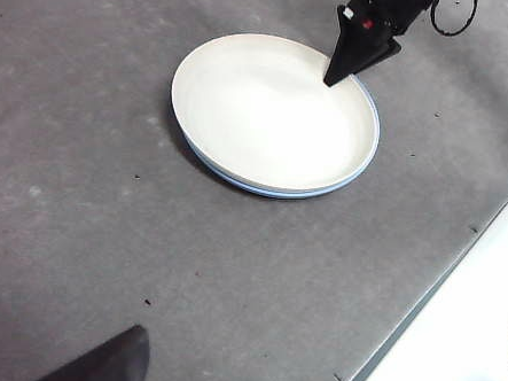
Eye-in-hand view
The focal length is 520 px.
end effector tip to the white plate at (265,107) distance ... 0.45 metres
